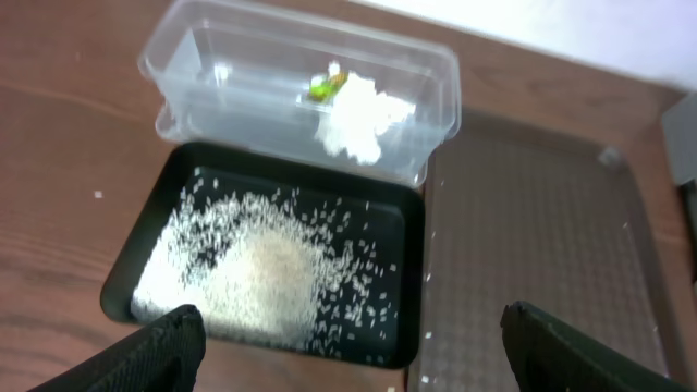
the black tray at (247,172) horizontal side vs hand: Left.
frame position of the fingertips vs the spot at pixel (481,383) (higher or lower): Higher.
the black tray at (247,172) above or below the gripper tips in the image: Above.
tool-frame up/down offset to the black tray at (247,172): Down 7.8 cm.
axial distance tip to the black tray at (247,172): 29.6 cm.
